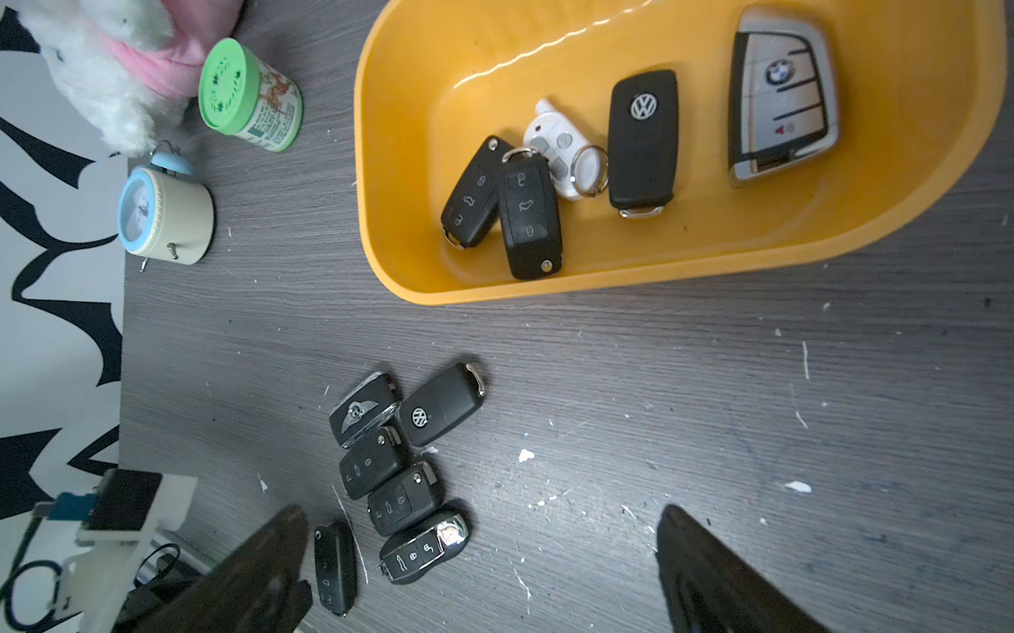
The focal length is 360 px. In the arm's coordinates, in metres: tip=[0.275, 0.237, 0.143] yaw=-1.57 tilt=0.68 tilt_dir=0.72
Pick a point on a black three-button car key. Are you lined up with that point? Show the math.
Black three-button car key: at (470, 209)
Where the gripper would land if lowered vertically: (599, 417)
Error right in the picture ~ -0.073 m
Error up in the picture ~ 0.119 m
Picture right, in the arm's axes = (cos(yaw), sin(yaw)) = (cos(-1.57), sin(-1.57)) = (0.001, -1.000)
Picture up, in the arm's axes = (-sin(yaw), cos(yaw)) = (1.000, 0.001)
Move = error right * picture right + error up * picture up = -0.073 * (0.001, -1.000) + 0.119 * (1.000, 0.001) = (0.119, 0.073) m
Target = tip + move = (0.275, 0.237) + (0.119, 0.073) = (0.394, 0.310) m
Distance to move = sqrt(0.119**2 + 0.073**2) = 0.140 m
Lined up (within 0.02 m)? 0.140 >= 0.02, so no
